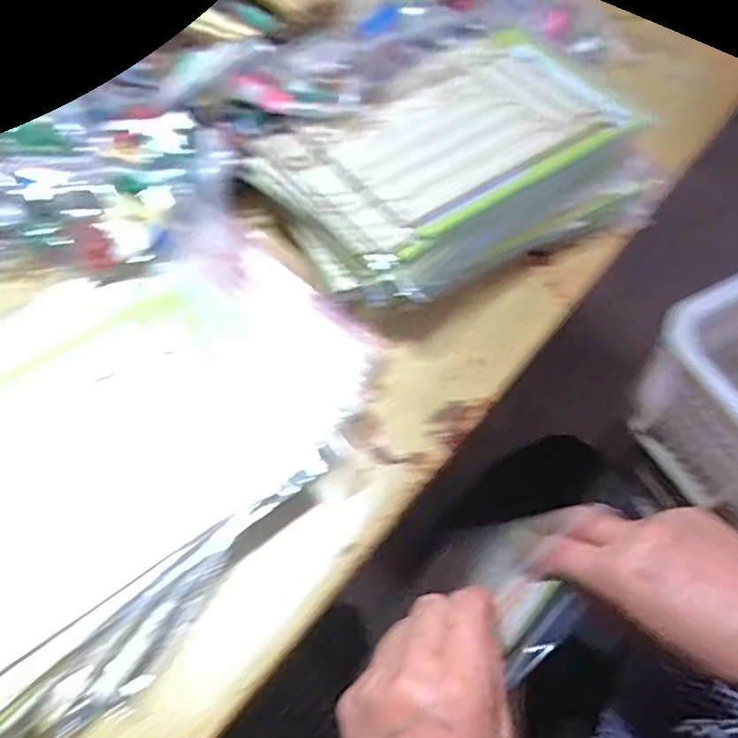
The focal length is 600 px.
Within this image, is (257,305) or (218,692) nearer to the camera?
(218,692)

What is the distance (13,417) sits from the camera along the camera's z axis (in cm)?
30.7

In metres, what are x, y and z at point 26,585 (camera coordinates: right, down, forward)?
(-0.160, 0.101, 0.282)

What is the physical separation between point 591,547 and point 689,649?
6.5 centimetres

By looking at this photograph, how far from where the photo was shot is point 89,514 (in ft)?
0.991

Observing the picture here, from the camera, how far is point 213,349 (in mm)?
335

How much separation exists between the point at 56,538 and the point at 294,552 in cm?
11.5

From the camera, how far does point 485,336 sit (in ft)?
1.235

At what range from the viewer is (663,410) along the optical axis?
1.885 feet

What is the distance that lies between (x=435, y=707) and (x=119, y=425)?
0.675 ft

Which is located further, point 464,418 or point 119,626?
point 464,418

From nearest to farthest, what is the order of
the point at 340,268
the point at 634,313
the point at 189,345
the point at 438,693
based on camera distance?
1. the point at 438,693
2. the point at 189,345
3. the point at 340,268
4. the point at 634,313

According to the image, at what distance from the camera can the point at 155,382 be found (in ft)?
1.061

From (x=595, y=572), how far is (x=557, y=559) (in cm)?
2.6

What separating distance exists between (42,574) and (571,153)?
0.389 meters

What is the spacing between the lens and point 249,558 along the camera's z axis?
12.00 inches

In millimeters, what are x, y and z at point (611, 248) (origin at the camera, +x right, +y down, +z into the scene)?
(168, -84, 420)

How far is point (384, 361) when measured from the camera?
0.357 metres

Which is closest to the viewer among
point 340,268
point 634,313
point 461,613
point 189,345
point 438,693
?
point 438,693

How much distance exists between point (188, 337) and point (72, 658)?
163 millimetres

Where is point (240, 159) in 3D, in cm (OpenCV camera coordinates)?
(-8.4, -13.7, 39.5)

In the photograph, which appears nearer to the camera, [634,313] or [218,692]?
[218,692]

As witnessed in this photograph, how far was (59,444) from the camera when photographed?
1.006 ft
